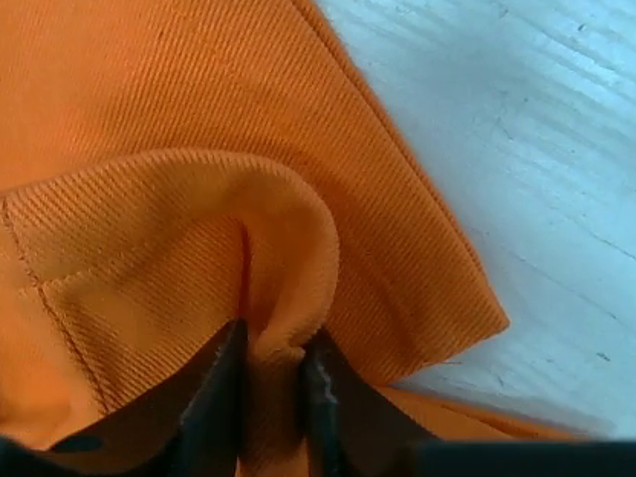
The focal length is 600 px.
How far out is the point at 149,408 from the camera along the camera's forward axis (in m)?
0.09

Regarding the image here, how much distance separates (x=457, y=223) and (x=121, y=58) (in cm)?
9.0

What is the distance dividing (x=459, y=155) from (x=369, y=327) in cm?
4.8

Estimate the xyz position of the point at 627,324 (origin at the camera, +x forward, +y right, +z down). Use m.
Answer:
(0.145, 0.075, 0.021)

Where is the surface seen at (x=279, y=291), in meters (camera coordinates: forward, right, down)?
(0.146, -0.010, 0.013)

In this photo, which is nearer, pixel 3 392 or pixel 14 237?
pixel 14 237

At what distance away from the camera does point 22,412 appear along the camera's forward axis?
16.2 centimetres

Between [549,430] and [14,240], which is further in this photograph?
[549,430]

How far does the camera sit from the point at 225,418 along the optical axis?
10.1cm

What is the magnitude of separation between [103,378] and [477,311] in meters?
0.09

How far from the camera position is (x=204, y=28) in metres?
0.14

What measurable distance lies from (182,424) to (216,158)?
6.8 centimetres

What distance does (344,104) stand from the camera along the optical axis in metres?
0.14

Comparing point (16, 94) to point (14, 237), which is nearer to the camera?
point (14, 237)

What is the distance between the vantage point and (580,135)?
0.450 feet

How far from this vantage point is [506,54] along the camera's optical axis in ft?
0.45

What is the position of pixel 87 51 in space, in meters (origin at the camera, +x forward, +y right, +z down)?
(0.147, -0.056, -0.046)

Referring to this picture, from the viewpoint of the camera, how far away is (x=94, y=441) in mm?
75

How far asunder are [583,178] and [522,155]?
0.01m

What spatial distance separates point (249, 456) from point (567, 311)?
0.08m

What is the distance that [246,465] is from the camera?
13.0cm
